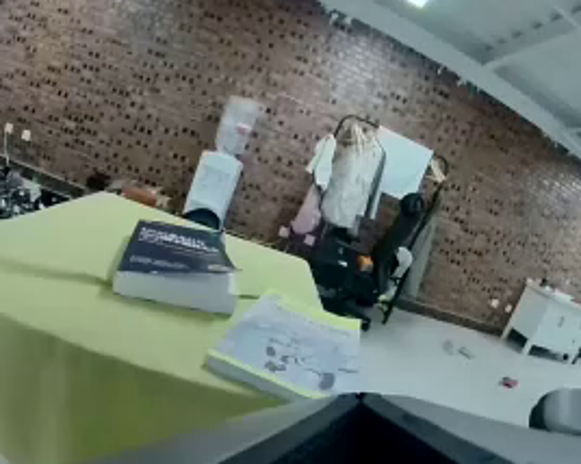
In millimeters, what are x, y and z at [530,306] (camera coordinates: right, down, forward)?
(2786, 894, 3158)

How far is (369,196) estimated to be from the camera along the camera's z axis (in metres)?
2.422

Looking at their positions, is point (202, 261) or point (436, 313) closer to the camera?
point (202, 261)

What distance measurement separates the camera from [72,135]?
2826 millimetres

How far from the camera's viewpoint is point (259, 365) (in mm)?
393

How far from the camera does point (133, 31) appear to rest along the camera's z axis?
2.668 meters

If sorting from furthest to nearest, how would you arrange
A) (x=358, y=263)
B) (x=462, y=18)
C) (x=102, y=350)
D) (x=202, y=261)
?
(x=462, y=18), (x=358, y=263), (x=202, y=261), (x=102, y=350)

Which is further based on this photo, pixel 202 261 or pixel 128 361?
pixel 202 261

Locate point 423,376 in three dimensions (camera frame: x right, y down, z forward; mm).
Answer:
(912, 1027, 2056)

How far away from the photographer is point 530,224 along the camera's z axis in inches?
125.33

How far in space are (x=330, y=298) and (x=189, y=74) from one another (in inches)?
89.29

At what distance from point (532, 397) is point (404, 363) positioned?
123.7cm

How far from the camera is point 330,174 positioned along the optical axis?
2672mm

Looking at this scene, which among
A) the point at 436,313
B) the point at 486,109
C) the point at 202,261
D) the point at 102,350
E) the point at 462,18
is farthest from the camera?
the point at 436,313

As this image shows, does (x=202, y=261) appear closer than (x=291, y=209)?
Yes

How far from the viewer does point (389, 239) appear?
2.270 m

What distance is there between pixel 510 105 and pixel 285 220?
268.6 centimetres

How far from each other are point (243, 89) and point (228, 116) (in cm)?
37.4

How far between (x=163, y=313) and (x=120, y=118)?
2961 mm

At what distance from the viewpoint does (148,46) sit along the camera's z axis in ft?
8.877

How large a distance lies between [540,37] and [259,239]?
3.102 meters

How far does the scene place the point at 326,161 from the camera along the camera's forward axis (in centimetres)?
251.1

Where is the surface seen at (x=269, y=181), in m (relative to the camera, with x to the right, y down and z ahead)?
(-0.191, -0.462, 2.982)
